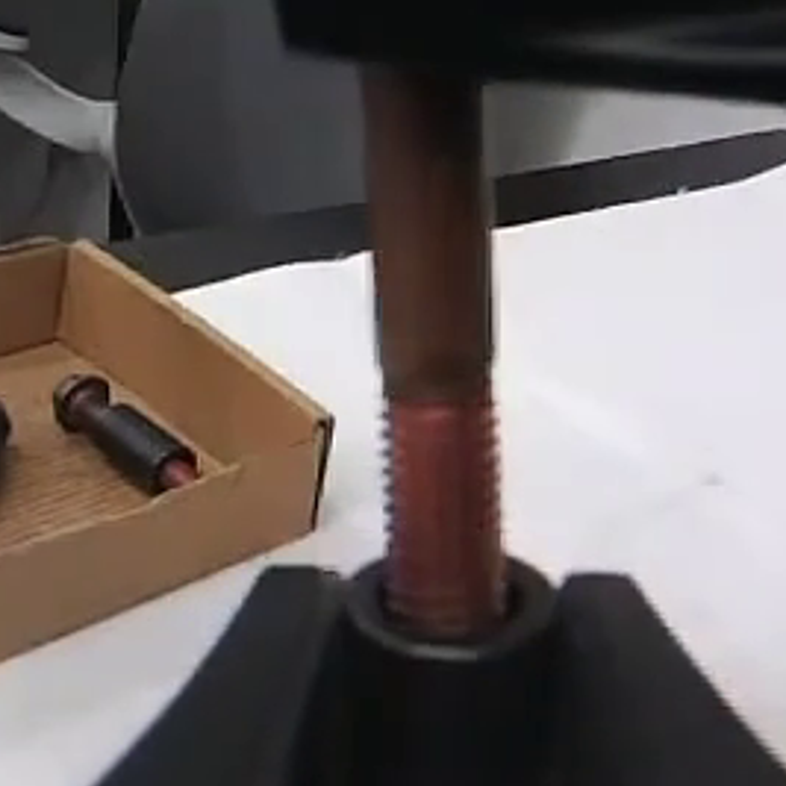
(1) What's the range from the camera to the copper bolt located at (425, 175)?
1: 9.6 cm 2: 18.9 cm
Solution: 1
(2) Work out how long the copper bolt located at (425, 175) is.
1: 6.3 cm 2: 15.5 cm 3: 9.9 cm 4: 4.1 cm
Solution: 4
